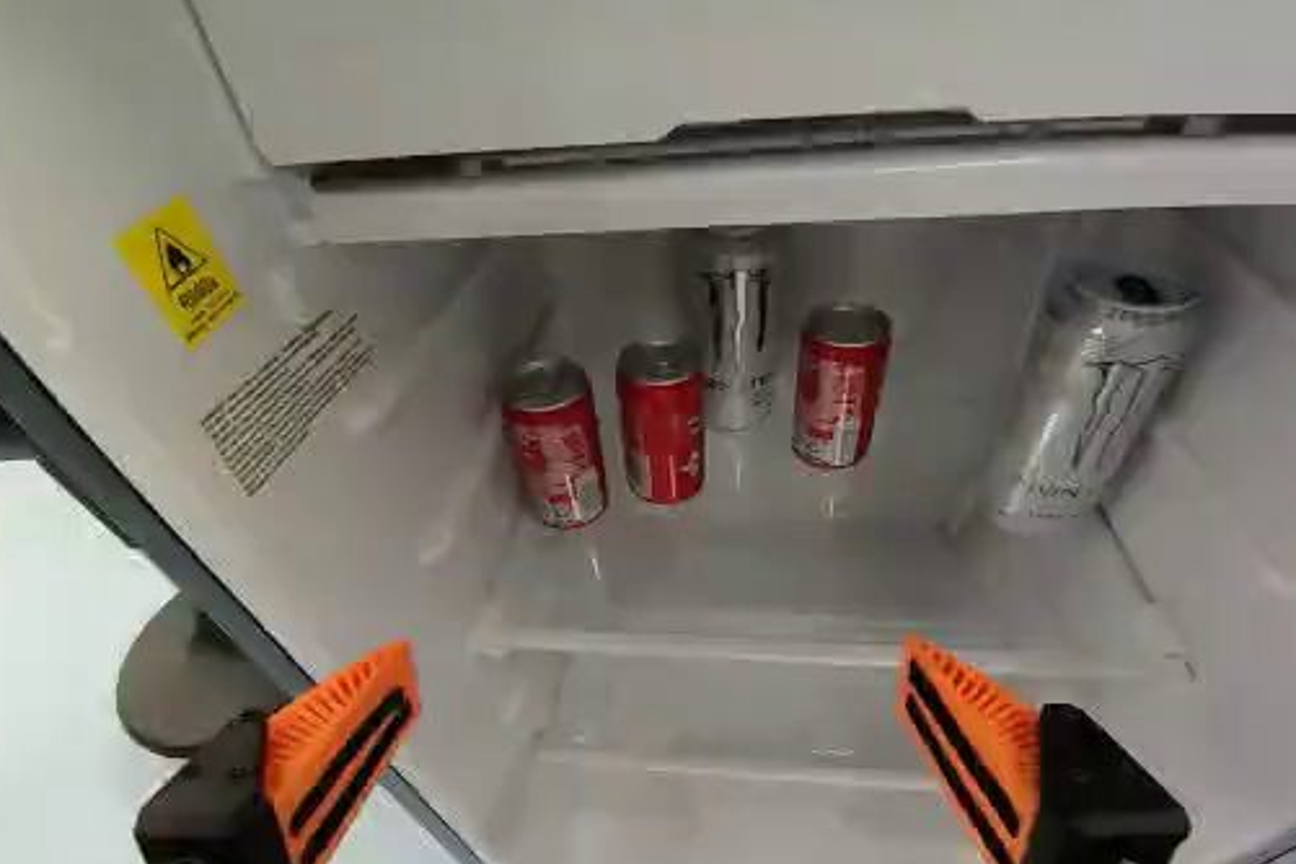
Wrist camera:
### If you measured the pale patterned can at (1092,402) with a tape, what would you get along its longest side?
I'd guess 147 millimeters.

### Is a silver can visible?
Yes

### Guess how far the smooth shelf at (834,570) is from the lens.
Its depth is about 592 millimeters.

### Where in the image do you see a yellow warning sign, and how far from the camera (in millimetres)?
(182,270), 177 millimeters

